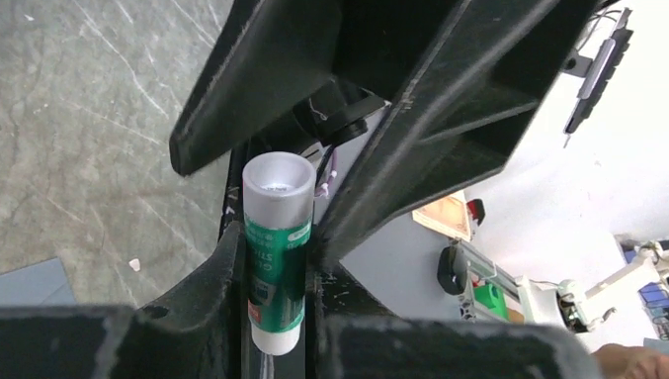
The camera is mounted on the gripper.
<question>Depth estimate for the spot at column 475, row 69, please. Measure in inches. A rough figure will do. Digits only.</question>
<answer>4</answer>
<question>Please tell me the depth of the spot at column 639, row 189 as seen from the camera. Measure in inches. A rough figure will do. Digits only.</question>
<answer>66</answer>
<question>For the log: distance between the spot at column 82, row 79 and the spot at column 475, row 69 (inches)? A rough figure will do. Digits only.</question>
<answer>14</answer>
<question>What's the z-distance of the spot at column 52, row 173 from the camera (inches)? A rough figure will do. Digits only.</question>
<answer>12</answer>
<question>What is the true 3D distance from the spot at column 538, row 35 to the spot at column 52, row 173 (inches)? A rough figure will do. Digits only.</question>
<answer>13</answer>
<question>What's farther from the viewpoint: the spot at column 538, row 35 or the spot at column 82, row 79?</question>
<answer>spot at column 82, row 79</answer>
